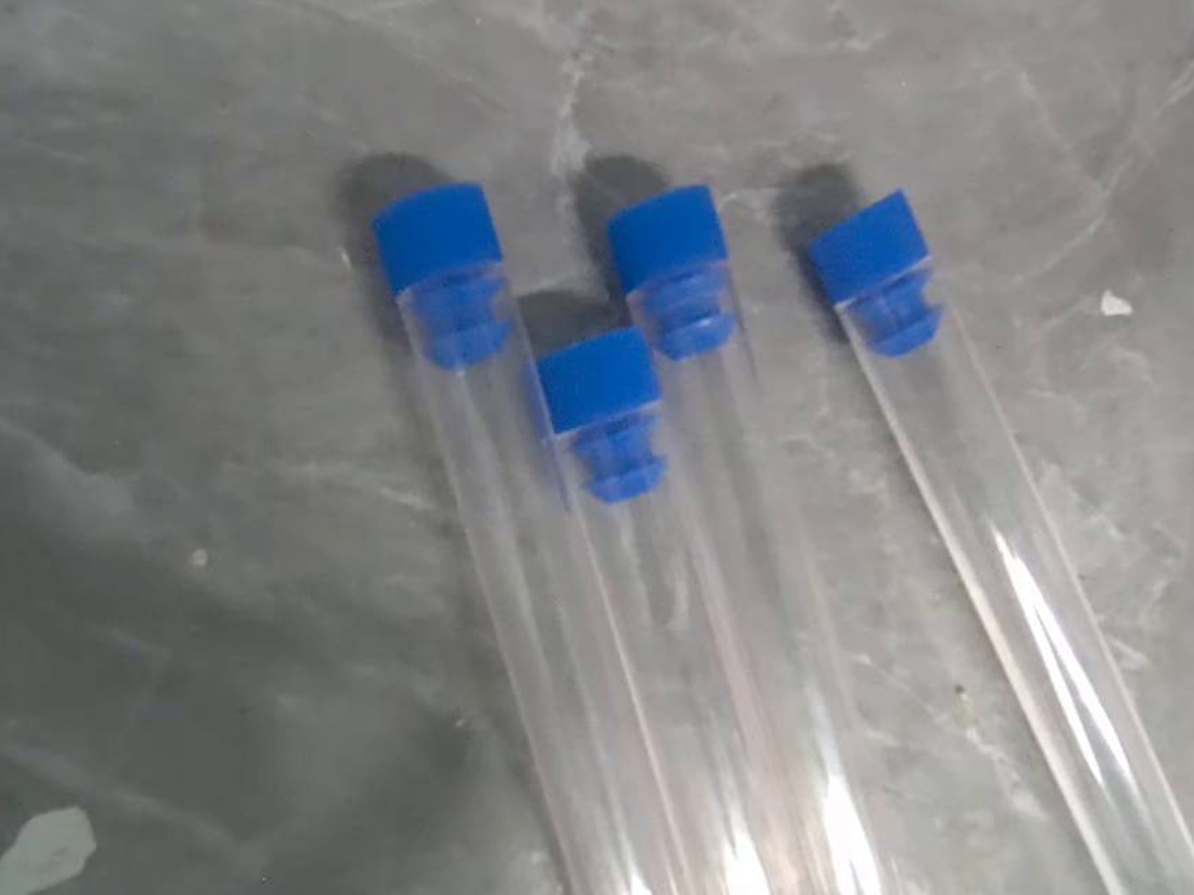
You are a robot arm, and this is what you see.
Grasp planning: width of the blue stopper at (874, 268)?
14 mm

